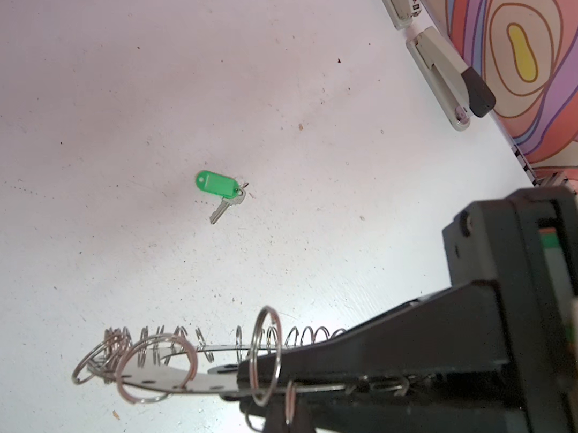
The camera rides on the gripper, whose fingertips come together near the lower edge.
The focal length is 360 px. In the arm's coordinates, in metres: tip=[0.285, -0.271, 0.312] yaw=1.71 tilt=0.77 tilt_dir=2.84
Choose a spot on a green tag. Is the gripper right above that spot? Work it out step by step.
Green tag: at (216, 184)
Going straight down, the gripper lands at: (256, 405)
Gap right in the image ~ 0.038 m (as if seen from straight overhead; perspective puts the point's pixel left of the landing spot)
Gap up in the image ~ 0.157 m
Image right, in the arm's axes = (cos(yaw), sin(yaw)) = (cos(1.71), sin(1.71)) = (-0.139, 0.990)
Image up, in the arm's axes = (-sin(yaw), cos(yaw)) = (-0.990, -0.139)
Move = gap right * image right + gap up * image up = 0.038 * (-0.139, 0.990) + 0.157 * (-0.990, -0.139) = (-0.161, 0.016) m
Target = tip + move = (0.285, -0.271) + (-0.161, 0.016) = (0.124, -0.255) m
Length of the move = sqrt((-0.161)**2 + 0.016**2) = 0.162 m
Lined up (within 0.02 m)? 0.162 >= 0.02, so no
